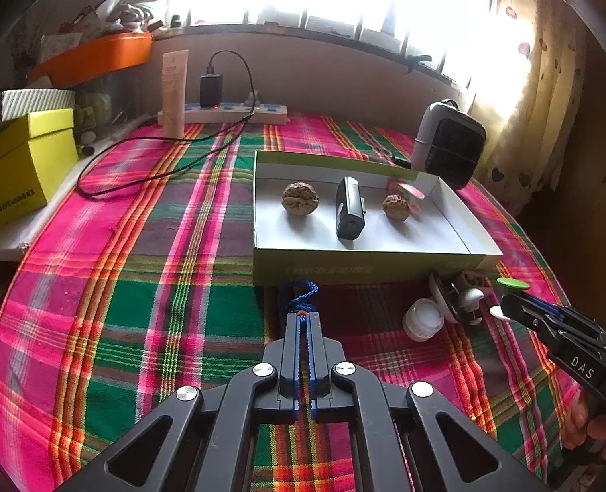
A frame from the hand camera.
pixel x=397, y=326 distance to camera (cm): 15.9
farther one between pixel x=160, y=138 and pixel x=459, y=318: pixel x=160, y=138
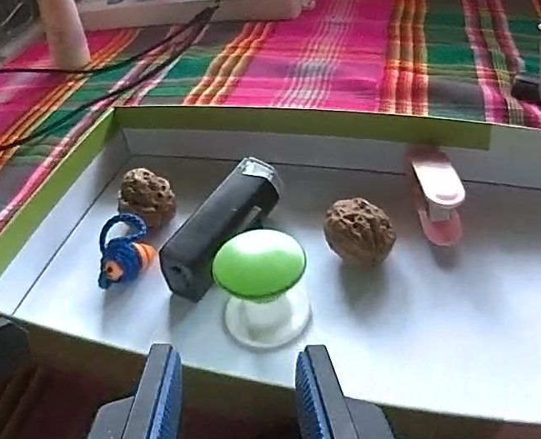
pixel x=522, y=366 distance to camera (cm): 16.9
farther one between pixel x=165, y=259 and pixel x=224, y=400: pixel x=165, y=259
